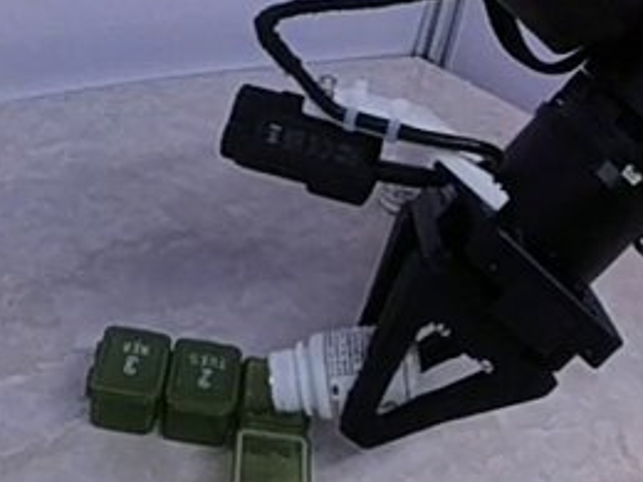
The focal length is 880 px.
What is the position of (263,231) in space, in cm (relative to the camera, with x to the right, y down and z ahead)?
(-3.3, -0.6, 50.5)

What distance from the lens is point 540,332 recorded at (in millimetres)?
278

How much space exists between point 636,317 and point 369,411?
270 millimetres

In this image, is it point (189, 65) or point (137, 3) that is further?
point (189, 65)

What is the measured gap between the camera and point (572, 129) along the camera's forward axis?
28.3 cm

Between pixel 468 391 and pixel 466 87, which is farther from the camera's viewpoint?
pixel 466 87

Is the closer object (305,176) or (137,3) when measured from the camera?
(305,176)

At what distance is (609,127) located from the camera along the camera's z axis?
0.912ft

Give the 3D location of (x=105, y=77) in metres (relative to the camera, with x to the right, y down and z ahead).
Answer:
(-0.176, -0.138, 0.702)

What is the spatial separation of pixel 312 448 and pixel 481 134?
44.6 centimetres

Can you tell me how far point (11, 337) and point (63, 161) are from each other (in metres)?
0.186

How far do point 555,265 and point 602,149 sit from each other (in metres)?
0.042

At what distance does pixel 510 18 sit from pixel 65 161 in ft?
1.085

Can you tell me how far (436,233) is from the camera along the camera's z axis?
293 mm

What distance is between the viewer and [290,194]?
556mm

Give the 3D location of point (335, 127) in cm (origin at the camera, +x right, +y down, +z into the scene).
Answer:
(0.5, -3.8, 29.0)

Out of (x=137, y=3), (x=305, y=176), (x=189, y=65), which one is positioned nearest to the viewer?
(x=305, y=176)

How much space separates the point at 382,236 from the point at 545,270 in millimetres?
254

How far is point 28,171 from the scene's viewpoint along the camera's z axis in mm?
512

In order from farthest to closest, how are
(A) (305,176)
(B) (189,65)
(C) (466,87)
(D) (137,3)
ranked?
(C) (466,87) → (B) (189,65) → (D) (137,3) → (A) (305,176)

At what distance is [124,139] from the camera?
580 millimetres

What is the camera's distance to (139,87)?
2.189ft

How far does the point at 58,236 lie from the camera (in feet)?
1.501
